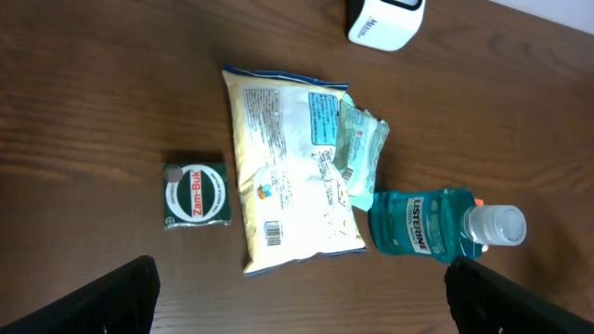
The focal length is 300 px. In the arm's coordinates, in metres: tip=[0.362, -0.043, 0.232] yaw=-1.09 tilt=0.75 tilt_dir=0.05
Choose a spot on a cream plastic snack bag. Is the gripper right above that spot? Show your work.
Cream plastic snack bag: pixel (293, 195)
Where the gripper would land: (214, 243)
Offset right in the image ≈ 0.071 m
Offset up in the image ≈ 0.050 m
Image right, in the arm's axes = (cos(yaw), sin(yaw)) = (cos(-1.09), sin(-1.09)) = (0.462, -0.887)
Image up, in the arm's axes = (-sin(yaw), cos(yaw)) = (0.887, 0.462)
Move = offset right × image right + offset up × image up = 0.071 × (0.462, -0.887) + 0.050 × (0.887, 0.462) = (0.077, -0.040) m
New position = tip + move = (0.362, -0.043) + (0.077, -0.040) = (0.439, -0.083) m
Distance to move = √(0.077² + (-0.040)²) = 0.087 m
Lined up (within 0.02 m)? 0.087 ≥ 0.02, so no
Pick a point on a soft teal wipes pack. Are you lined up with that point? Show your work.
Soft teal wipes pack: pixel (364, 131)
Where the gripper would land: (214, 243)
Offset right in the image ≈ 0.161 m
Offset up in the image ≈ 0.131 m
Image right, in the arm's axes = (cos(yaw), sin(yaw)) = (cos(-1.09), sin(-1.09)) = (0.462, -0.887)
Image up, in the arm's axes = (-sin(yaw), cos(yaw)) = (0.887, 0.462)
Move = offset right × image right + offset up × image up = 0.161 × (0.462, -0.887) + 0.131 × (0.887, 0.462) = (0.191, -0.082) m
New position = tip + move = (0.362, -0.043) + (0.191, -0.082) = (0.553, -0.125) m
Distance to move = √(0.191² + (-0.082)²) = 0.208 m
Lined up (within 0.02 m)? 0.208 ≥ 0.02, so no
